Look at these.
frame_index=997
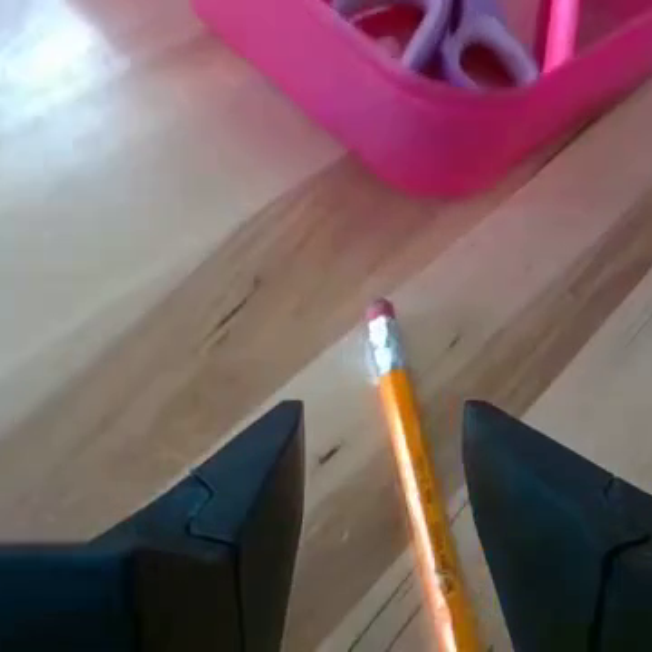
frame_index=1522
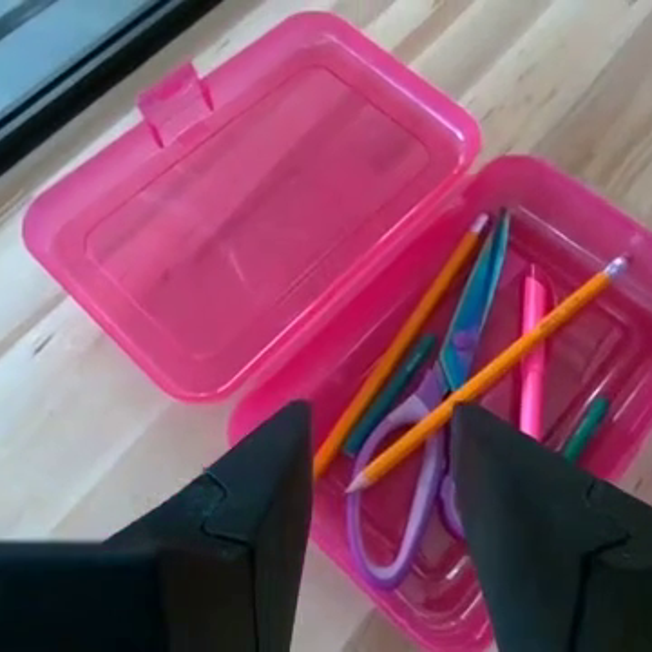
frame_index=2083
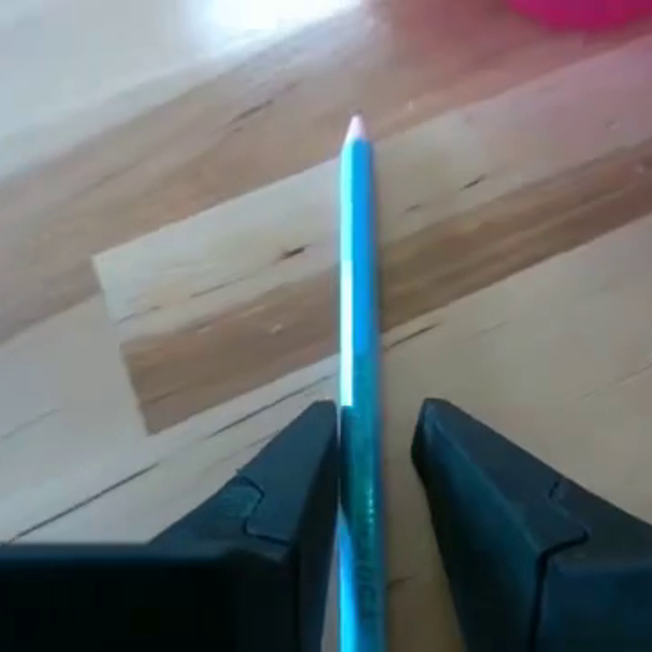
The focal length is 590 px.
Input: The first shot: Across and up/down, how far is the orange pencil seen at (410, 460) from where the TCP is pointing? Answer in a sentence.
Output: The lateral and vertical move bringing the gripper in line with the orange pencil seen at (410, 460) is 6 mm to the right and 15 mm down.
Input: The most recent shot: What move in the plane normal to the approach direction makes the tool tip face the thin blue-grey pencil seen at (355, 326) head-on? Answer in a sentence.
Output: The end effector points straight at the thin blue-grey pencil seen at (355, 326) after shifting 7 mm to the left and 24 mm up.
